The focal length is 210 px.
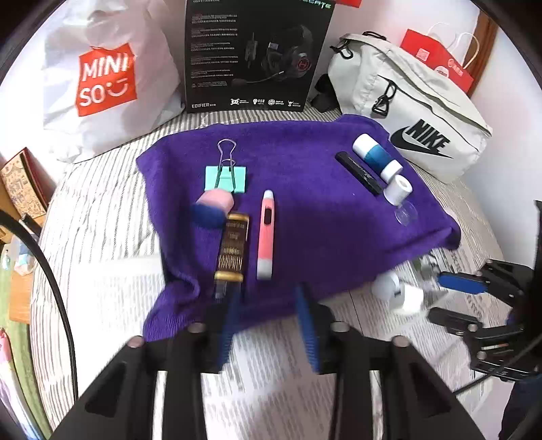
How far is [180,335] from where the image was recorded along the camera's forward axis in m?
0.070

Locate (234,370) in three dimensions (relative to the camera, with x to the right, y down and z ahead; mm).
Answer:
(-26, 105, 135)

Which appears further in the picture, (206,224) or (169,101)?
(169,101)

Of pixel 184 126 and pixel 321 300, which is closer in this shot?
pixel 321 300

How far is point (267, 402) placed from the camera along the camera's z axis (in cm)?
12.2

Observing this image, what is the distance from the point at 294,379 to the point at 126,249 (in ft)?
0.627

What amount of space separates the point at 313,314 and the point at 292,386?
0.312 feet

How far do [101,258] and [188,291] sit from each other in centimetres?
11.6

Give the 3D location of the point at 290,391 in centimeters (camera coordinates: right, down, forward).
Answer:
(1.8, 12.3, 12.9)

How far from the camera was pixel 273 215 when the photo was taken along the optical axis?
0.186 m

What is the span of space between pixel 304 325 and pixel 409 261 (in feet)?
0.636

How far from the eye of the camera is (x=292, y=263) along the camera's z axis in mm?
181

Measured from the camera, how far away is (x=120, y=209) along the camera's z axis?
18.9 centimetres

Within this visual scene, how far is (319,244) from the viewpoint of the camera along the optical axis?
194mm

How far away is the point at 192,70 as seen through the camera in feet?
0.724

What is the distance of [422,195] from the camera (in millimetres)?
233
